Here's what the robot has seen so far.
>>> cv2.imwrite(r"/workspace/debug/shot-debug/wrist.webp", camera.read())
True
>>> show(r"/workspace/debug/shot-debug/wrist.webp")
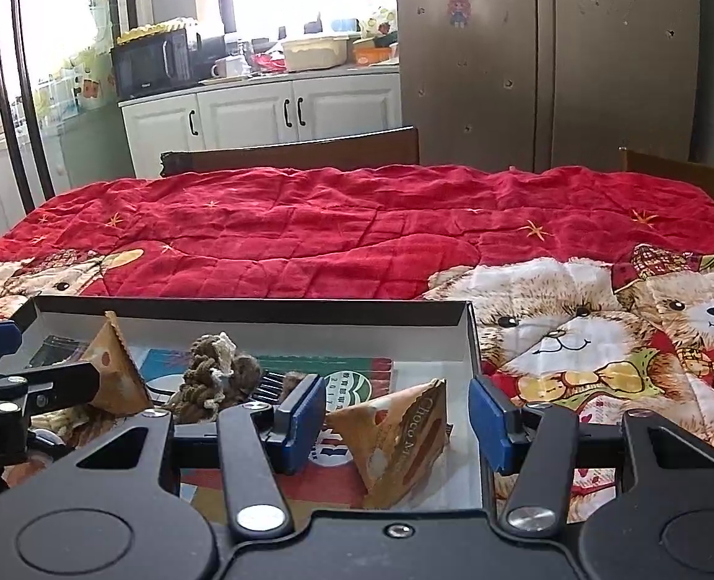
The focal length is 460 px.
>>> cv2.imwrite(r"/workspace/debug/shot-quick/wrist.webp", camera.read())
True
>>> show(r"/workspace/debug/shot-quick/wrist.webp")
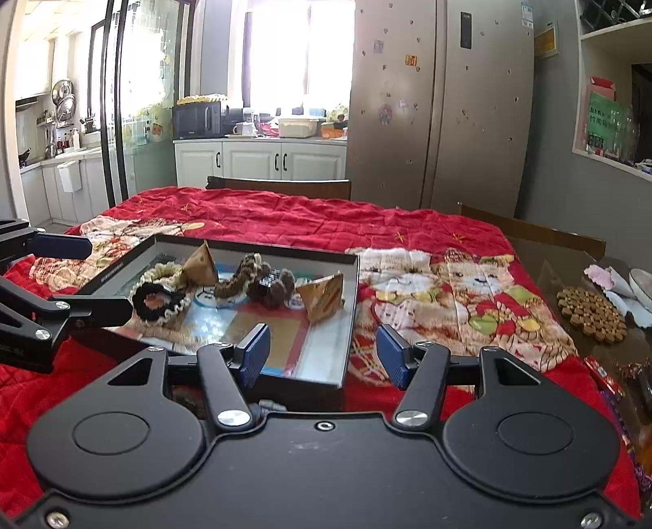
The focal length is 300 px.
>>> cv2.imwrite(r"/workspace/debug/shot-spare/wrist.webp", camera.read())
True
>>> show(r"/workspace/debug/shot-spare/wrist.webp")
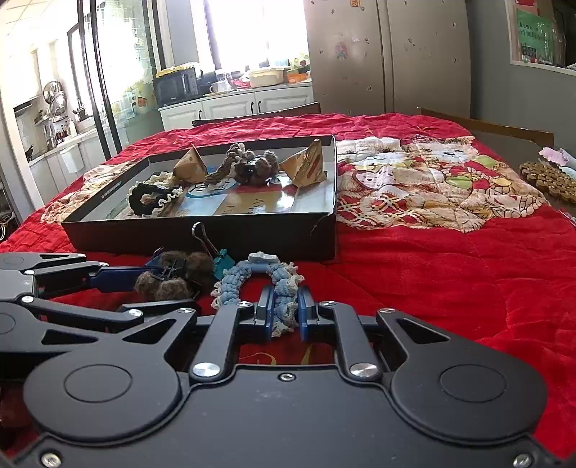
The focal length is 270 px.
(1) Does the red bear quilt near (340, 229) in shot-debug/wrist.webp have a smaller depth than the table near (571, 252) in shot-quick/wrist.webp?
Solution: yes
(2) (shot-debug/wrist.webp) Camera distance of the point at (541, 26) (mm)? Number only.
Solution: 1049
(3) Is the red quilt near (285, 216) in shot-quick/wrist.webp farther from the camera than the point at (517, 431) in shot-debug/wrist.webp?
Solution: yes
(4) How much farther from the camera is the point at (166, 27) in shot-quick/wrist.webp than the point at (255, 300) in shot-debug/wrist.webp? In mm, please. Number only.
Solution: 1408
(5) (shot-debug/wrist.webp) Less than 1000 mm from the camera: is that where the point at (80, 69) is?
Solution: no
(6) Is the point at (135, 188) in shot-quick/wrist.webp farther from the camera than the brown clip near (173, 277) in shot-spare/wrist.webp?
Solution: yes
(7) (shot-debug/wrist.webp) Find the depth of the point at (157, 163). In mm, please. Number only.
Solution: 1974
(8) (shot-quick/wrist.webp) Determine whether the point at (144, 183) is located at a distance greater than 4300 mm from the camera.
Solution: no
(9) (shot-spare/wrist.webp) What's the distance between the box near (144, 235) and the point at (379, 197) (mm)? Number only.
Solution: 236
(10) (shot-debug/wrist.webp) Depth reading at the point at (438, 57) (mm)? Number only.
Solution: 1170
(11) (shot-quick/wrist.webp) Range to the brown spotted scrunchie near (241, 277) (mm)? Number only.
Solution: 320
